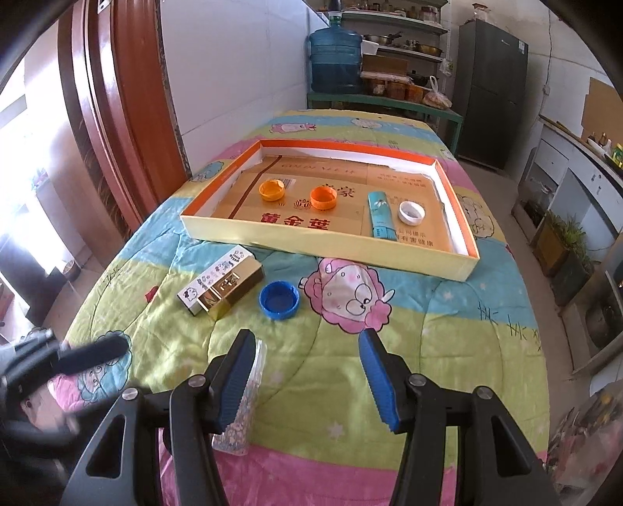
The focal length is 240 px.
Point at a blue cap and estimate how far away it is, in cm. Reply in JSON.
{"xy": [279, 300], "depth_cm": 18.9}
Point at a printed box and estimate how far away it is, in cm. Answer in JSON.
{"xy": [212, 278], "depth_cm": 19.8}
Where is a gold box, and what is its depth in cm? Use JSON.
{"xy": [234, 290], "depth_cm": 18.5}
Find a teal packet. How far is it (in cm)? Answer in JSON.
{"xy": [380, 216], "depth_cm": 23.8}
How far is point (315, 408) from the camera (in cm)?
13.7
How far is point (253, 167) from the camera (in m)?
0.345
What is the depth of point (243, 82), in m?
0.436
